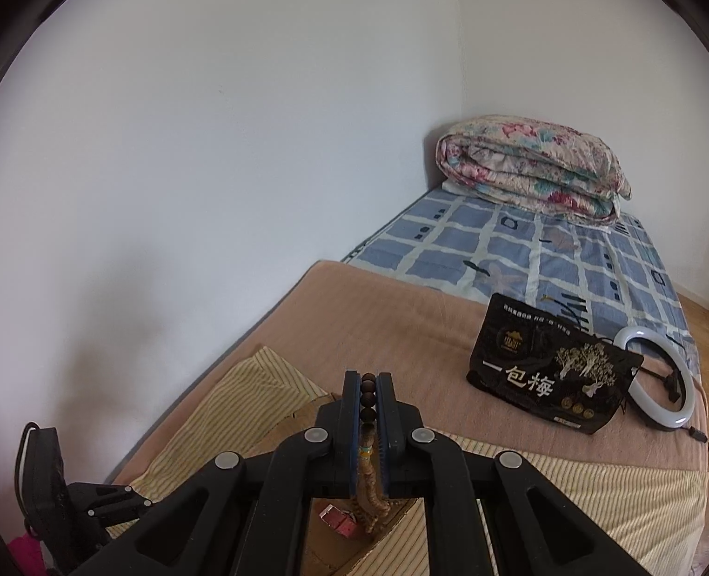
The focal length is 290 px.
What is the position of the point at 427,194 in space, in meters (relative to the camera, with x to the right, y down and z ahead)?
(0.277, -0.361, 1.032)

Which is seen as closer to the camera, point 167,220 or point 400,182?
point 167,220

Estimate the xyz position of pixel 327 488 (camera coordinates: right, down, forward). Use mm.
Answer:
(-7, 49, 58)

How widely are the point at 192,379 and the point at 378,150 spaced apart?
0.70m

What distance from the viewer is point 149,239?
326mm

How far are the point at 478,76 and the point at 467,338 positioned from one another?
1292 millimetres

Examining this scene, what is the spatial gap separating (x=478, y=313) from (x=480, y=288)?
3.79 inches

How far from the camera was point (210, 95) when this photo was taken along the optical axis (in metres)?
0.32

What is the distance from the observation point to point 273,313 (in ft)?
1.81

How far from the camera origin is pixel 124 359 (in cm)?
32.3

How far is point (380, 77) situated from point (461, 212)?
19.65 inches

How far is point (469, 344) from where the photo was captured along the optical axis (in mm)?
446

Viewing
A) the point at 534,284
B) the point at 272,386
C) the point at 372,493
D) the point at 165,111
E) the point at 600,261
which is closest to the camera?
the point at 372,493

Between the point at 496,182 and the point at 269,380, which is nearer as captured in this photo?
the point at 269,380

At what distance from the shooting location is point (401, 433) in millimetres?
73

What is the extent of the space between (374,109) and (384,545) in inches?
34.20

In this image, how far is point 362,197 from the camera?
727 millimetres

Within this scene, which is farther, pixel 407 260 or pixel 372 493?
pixel 407 260

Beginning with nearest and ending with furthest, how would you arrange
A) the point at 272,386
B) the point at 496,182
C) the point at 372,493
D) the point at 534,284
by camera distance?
the point at 372,493 → the point at 272,386 → the point at 534,284 → the point at 496,182

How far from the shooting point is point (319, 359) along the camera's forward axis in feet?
1.50

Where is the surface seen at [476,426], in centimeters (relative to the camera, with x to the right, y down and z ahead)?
(16.5, 18.6, 33.1)

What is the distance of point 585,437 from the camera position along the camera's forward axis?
27.0cm

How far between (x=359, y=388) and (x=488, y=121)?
1.05 metres
